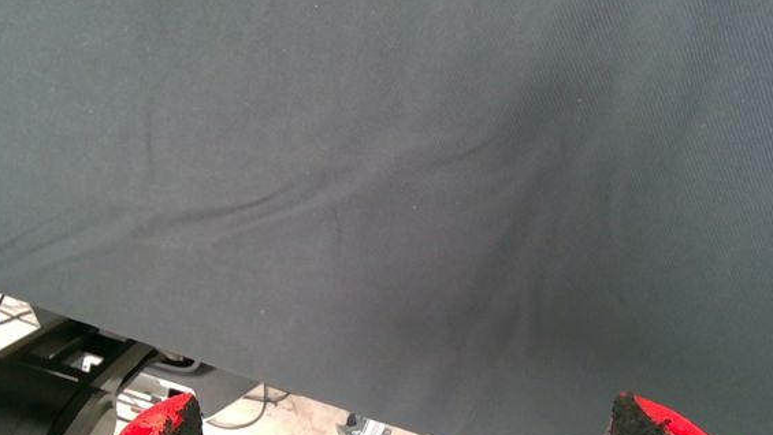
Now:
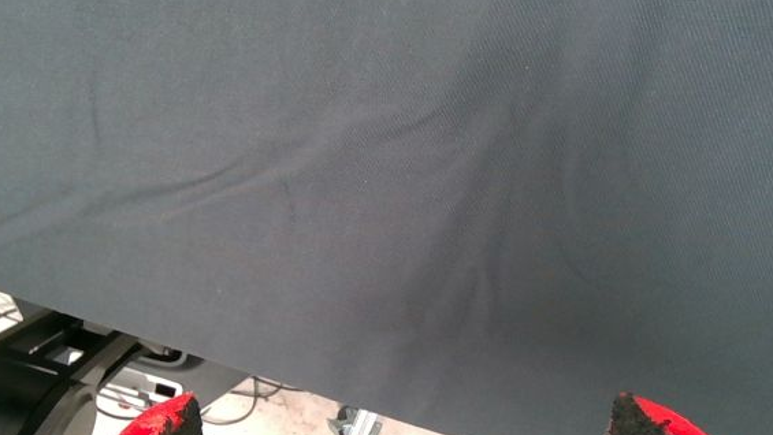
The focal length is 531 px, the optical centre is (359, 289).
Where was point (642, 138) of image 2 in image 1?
[690, 170]
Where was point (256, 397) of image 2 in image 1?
[266, 402]
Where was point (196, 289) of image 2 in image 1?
[240, 309]
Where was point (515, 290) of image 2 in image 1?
[557, 315]
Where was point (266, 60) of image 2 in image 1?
[321, 90]
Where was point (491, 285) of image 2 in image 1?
[534, 309]
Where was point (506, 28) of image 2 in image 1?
[560, 61]
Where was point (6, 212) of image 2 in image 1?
[56, 233]
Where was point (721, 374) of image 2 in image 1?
[759, 399]
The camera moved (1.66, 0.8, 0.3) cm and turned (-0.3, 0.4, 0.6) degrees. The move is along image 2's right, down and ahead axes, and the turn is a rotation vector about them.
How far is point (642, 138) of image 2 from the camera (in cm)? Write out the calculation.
Match in image 1: (690, 170)
Lens distortion: small
Without the rotation = (690, 170) rotated by (0.3, -0.4, -0.6) degrees = (684, 164)
Shift in x = 684 - 642 = 42 px
Pixels from centre = 684 - 359 = 325 px
Depth = (focal length * move right - pixels from centre * move ahead) / shift = (531 * 1.66 - 325 * 0.3) / 42 = (881.46 - 97.5) / 42 = 783.96 / 42 = 18.7 cm
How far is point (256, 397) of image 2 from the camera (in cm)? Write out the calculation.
Match in image 1: (266, 402)
Lens distortion: small
Without the rotation = (266, 402) rotated by (0.3, -0.4, -0.6) degrees = (263, 400)
Shift in x = 263 - 256 = 7 px, too small to triangulate
Estimated depth: about 143.1 cm
